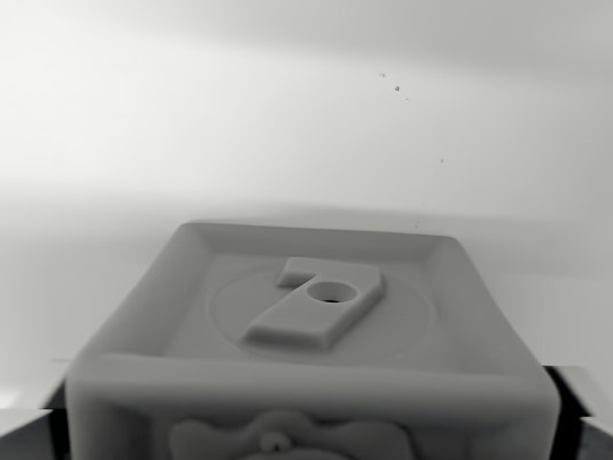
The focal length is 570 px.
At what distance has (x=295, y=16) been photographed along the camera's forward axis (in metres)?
0.101

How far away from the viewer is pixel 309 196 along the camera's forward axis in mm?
110

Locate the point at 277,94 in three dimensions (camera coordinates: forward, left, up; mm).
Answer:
(105, 5, 25)

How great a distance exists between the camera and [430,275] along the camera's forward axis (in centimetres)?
10.1

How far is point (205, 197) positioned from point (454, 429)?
64mm

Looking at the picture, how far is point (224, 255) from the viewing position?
10.6cm

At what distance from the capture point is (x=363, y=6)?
0.327 ft

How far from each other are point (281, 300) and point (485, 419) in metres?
0.034

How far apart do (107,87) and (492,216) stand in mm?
76

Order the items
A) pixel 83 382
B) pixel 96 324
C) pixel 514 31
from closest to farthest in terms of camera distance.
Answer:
pixel 83 382, pixel 514 31, pixel 96 324

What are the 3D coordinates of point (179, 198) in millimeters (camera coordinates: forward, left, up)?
(111, 24, 6)

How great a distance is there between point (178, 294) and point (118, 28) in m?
0.049

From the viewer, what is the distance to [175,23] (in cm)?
10.2

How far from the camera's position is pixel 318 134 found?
0.106m

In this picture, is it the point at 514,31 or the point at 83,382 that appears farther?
the point at 514,31

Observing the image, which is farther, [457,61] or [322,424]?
[457,61]

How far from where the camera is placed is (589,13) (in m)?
0.098

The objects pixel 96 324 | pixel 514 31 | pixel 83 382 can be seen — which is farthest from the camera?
pixel 96 324

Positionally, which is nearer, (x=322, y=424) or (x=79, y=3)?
(x=322, y=424)

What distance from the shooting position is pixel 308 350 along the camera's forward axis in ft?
0.264

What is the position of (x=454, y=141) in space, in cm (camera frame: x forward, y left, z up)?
(10.5, -2.8, 1.6)

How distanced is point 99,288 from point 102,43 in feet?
0.155

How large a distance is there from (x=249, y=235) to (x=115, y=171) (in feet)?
0.093
